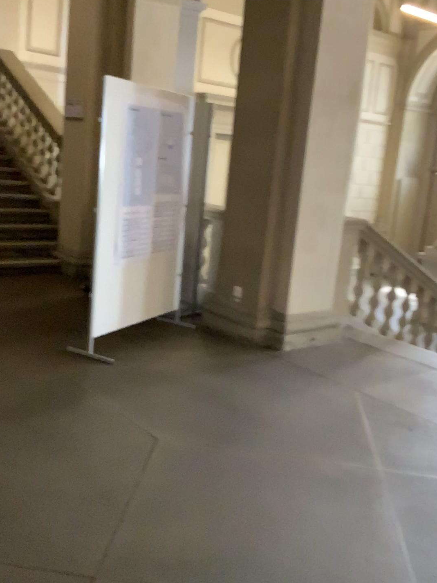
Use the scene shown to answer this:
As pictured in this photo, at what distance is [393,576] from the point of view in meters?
2.50

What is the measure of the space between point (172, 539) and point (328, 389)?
2105 millimetres

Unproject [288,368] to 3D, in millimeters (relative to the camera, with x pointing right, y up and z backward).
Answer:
(519, -562, -4856)

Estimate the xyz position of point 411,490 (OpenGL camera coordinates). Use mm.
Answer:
(920, -947, -3156)

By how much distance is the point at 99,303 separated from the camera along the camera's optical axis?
15.5 ft

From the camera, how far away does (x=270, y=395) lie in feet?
14.0

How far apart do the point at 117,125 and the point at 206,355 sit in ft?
5.93

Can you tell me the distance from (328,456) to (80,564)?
150cm

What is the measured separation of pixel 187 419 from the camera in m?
3.76

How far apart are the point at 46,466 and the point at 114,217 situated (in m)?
2.02

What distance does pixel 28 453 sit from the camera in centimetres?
316

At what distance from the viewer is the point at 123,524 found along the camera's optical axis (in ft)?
8.75

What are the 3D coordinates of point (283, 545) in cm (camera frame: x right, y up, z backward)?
(25, -100, -262)

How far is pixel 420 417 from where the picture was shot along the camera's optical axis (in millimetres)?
4098

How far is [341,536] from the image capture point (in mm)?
2722

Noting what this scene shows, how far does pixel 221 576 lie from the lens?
7.87 feet
